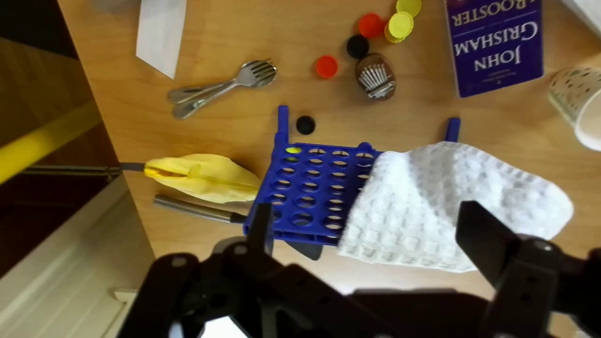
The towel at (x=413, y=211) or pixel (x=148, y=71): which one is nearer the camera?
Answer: The towel at (x=413, y=211)
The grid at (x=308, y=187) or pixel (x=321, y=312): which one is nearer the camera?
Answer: Pixel (x=321, y=312)
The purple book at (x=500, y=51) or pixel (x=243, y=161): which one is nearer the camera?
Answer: The purple book at (x=500, y=51)
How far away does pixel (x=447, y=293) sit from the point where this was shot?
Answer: 10 cm
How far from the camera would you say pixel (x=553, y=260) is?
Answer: 11 cm
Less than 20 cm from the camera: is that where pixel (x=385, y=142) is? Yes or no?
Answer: No
